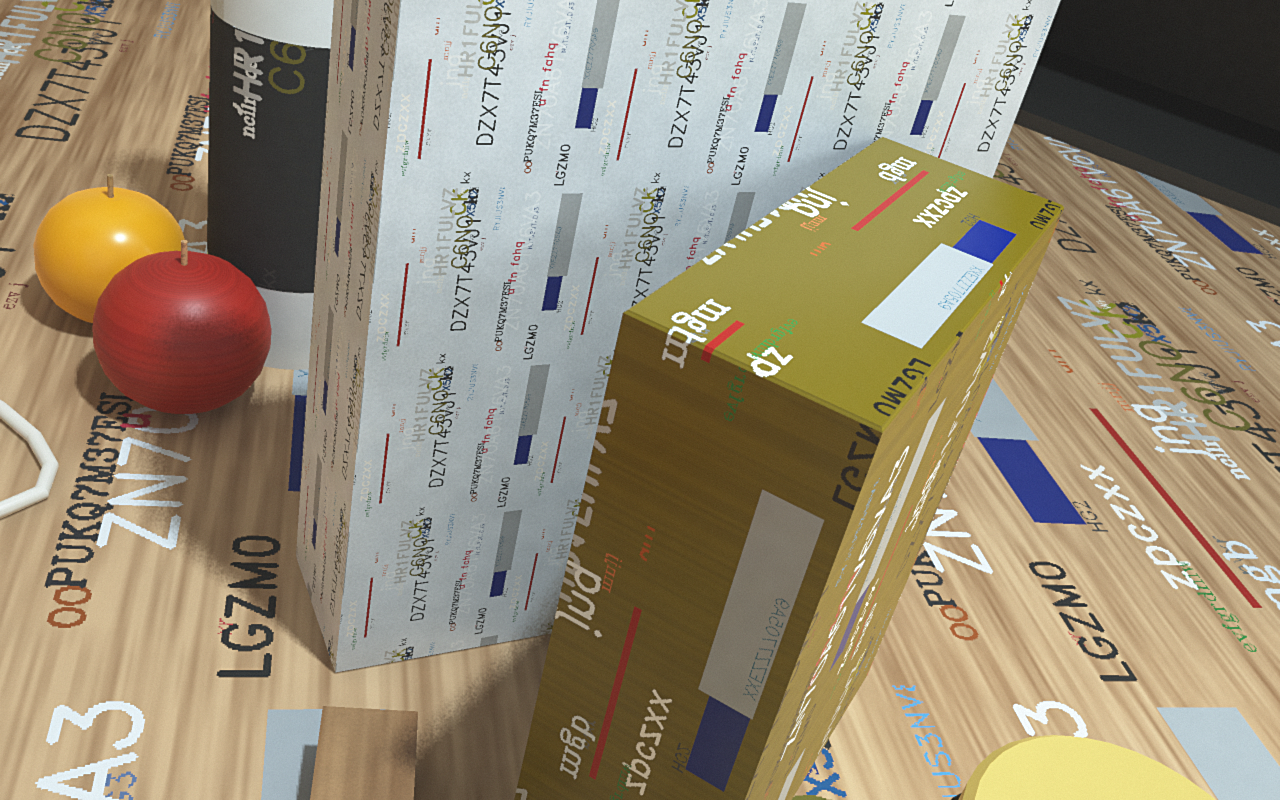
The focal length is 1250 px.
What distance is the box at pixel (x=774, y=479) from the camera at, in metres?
0.258 metres
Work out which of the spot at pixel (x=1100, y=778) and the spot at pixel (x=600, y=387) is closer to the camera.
The spot at pixel (x=1100, y=778)
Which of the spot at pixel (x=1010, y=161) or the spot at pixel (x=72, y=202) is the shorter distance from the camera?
The spot at pixel (x=72, y=202)
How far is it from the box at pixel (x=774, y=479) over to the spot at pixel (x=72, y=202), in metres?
0.402 metres
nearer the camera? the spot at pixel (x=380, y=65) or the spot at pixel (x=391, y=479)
The spot at pixel (x=380, y=65)
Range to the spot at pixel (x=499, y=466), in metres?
0.398 metres
